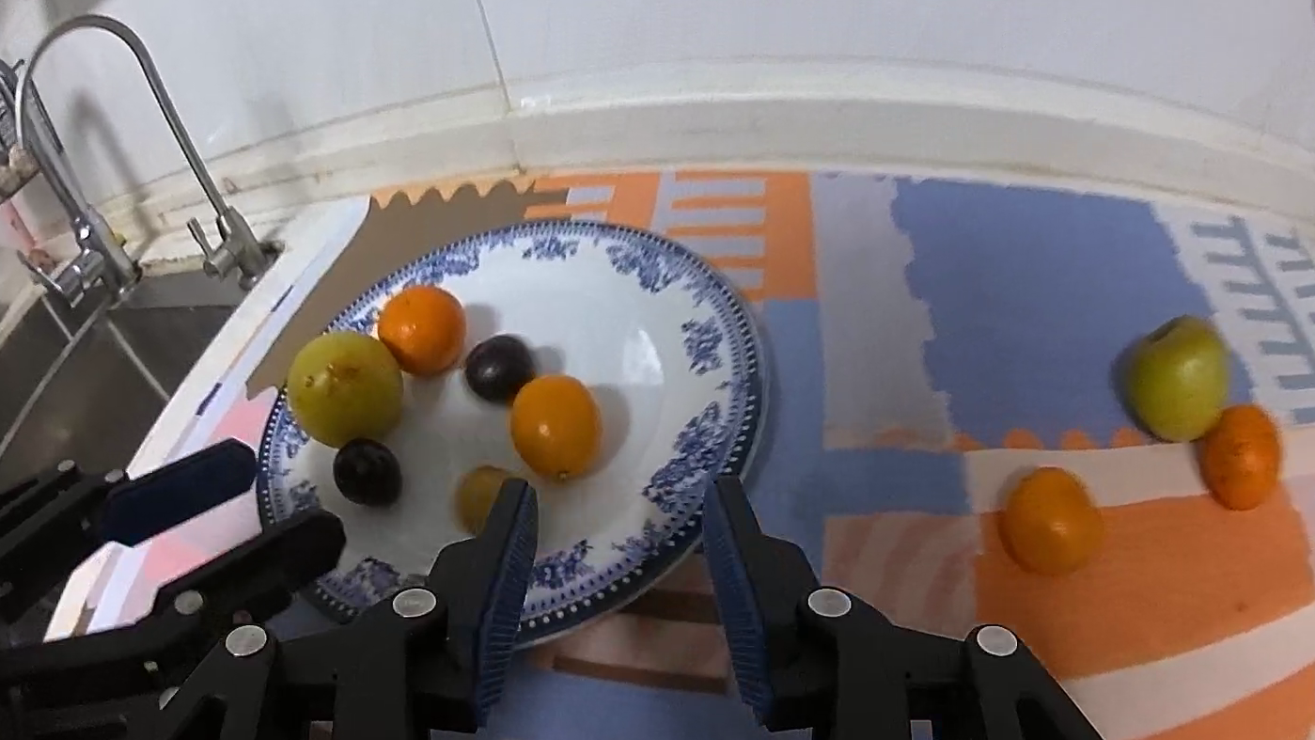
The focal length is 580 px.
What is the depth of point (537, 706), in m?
0.144
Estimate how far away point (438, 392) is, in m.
0.239
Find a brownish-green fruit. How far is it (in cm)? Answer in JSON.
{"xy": [341, 380], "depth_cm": 19.6}
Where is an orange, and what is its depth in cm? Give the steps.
Position in the image: (420, 324)
Edges: (398, 293), (453, 364)
Apparent span = √((453 − 398)² + (364 − 293)²) = 90 px
Actual span ≈ 3.9 cm
Depth = focal length × actual span / apparent span = 580 × 3.9 / 90 = 25.1 cm
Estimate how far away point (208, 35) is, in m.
0.342
